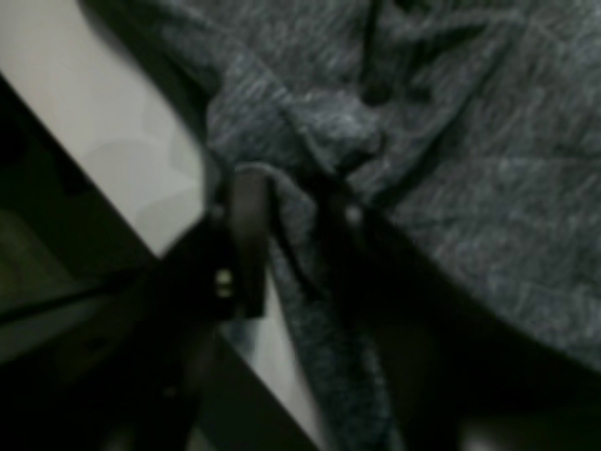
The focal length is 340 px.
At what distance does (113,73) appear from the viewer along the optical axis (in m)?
0.131

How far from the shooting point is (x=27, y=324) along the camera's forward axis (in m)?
0.183

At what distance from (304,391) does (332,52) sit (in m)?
0.117

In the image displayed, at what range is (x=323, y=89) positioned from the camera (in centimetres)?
10.3

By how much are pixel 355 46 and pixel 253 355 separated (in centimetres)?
11.1

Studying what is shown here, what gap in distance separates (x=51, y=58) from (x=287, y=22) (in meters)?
0.098

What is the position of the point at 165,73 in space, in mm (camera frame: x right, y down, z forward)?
(-52, -58, 131)

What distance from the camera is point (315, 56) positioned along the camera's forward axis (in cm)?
10.2

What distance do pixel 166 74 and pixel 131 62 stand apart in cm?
1.5

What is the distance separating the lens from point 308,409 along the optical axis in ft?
0.424

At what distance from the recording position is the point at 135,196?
0.132 metres

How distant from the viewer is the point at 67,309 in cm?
21.1

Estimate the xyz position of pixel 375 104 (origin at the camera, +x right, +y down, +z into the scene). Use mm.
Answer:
(22, -36, 102)

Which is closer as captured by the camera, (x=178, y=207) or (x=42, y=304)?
(x=178, y=207)

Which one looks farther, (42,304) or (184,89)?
(42,304)

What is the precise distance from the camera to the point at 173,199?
132 mm

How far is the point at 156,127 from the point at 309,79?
0.065 meters

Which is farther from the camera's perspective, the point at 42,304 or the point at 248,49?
the point at 42,304

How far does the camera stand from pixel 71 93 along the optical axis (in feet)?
0.432

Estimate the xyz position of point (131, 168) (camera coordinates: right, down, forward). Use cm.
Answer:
(-6.5, -2.2, 13.2)

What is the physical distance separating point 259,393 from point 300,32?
0.411 feet
